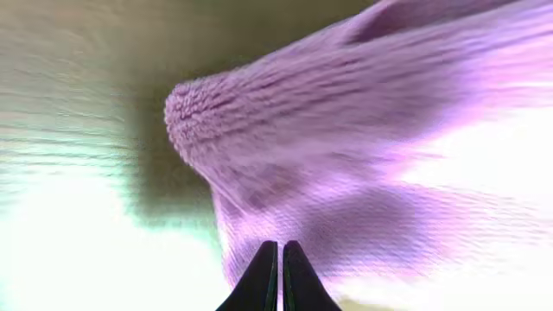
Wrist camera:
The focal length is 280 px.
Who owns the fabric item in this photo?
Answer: The photo can't tell me who owns it.
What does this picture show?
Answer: A close-up, somewhat blurry view of a folded purple cloth lying on a surface with bright glare, with the dark tips of a gripper at the bottom edge.
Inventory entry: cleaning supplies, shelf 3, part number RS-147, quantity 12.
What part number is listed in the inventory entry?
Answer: The part number listed is RS-147.
Give me the depth of the purple cloth near <363, 173>. In cm, please. Tell me briefly.
Answer: The purple cloth near <363, 173> sits 11.8 centimetres from the camera.
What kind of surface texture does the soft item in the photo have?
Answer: It looks fuzzy, with soft folds and wrinkles.
